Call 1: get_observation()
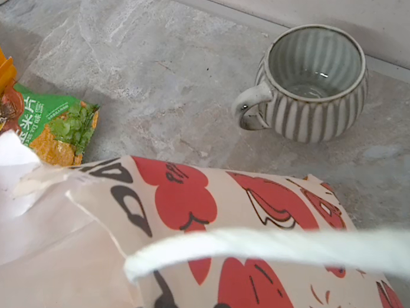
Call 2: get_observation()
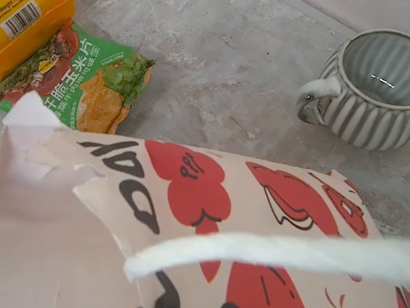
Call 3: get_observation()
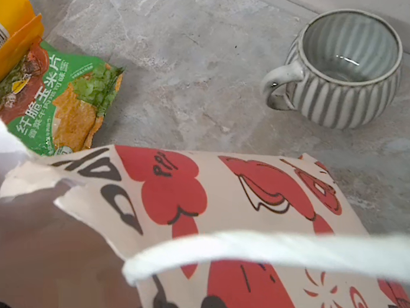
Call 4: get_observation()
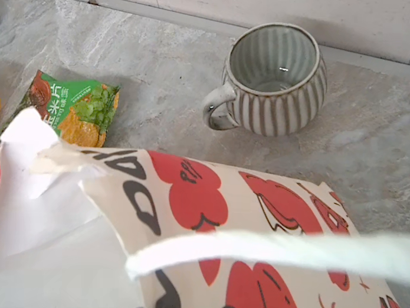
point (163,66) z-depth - 50 cm
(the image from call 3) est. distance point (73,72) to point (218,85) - 16 cm
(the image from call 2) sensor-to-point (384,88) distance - 43 cm
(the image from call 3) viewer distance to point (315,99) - 38 cm
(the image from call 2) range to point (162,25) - 48 cm
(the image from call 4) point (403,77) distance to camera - 45 cm
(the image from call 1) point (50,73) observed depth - 49 cm
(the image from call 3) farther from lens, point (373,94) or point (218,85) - point (218,85)
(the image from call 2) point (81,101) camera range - 40 cm
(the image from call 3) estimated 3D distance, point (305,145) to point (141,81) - 19 cm
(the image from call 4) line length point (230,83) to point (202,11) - 21 cm
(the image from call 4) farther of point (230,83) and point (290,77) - point (290,77)
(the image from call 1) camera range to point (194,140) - 43 cm
